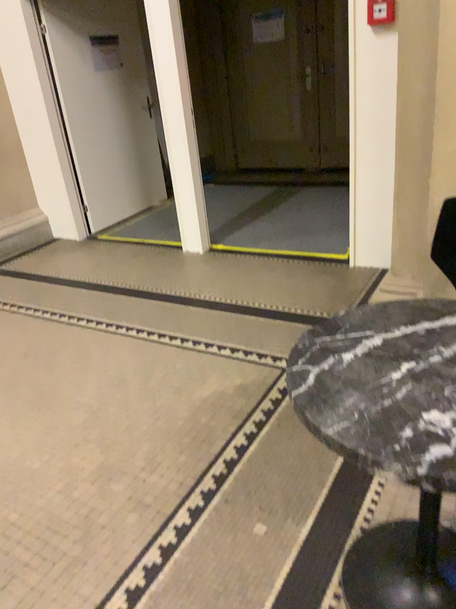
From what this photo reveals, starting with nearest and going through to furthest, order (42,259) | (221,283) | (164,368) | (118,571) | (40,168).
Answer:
(118,571)
(164,368)
(221,283)
(42,259)
(40,168)

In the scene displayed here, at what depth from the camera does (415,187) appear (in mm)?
2240

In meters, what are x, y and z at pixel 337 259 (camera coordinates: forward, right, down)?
(3.48, 0.76, -0.27)

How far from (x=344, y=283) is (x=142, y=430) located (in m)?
1.65

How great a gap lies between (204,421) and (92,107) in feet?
11.8

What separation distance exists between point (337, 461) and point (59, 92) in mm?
3888

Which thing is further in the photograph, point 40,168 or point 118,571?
point 40,168

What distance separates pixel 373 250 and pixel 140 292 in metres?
1.57

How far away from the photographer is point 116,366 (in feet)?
8.45

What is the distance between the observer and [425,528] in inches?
57.3

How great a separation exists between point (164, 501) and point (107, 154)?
389 cm

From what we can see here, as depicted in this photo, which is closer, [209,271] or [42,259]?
[209,271]

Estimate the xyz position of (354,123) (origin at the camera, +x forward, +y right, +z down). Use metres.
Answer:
(3.01, 0.76, -1.04)

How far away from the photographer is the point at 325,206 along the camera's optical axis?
4684mm

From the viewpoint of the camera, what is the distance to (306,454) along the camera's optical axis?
6.07 ft

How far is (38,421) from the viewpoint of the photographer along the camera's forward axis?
87.8 inches

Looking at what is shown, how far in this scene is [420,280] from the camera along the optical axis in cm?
235

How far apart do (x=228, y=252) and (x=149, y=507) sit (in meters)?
2.42

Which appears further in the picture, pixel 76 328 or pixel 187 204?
pixel 187 204

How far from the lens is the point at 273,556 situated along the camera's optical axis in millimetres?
1495

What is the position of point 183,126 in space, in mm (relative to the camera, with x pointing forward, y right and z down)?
(3713, -325, -1265)

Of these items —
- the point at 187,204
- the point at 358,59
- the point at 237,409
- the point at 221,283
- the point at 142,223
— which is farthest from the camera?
the point at 142,223

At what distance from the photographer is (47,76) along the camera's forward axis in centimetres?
421
